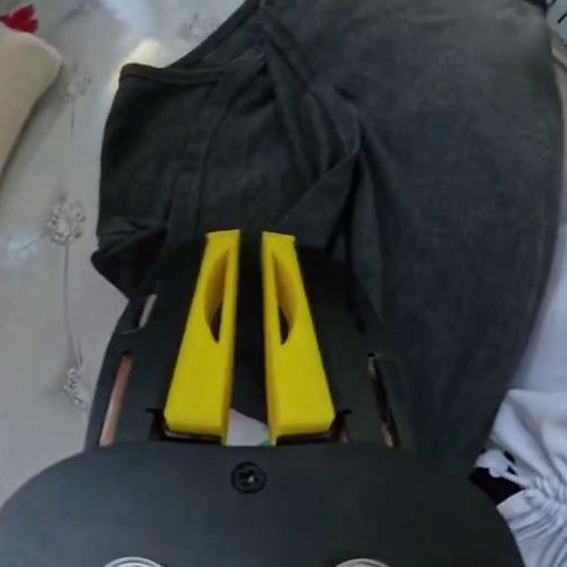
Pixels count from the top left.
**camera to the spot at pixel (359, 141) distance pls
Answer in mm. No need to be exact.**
209 millimeters.

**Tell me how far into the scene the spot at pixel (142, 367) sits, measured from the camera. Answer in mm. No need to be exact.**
72 millimeters.

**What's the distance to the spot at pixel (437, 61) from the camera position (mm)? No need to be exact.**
222 millimeters.

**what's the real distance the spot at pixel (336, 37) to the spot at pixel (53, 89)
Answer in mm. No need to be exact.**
269 millimeters.

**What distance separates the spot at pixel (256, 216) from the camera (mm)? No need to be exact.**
203 millimeters.

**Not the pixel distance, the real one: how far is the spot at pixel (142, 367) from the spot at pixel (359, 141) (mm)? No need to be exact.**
206 millimeters.

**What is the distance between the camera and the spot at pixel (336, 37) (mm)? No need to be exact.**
217 millimeters.

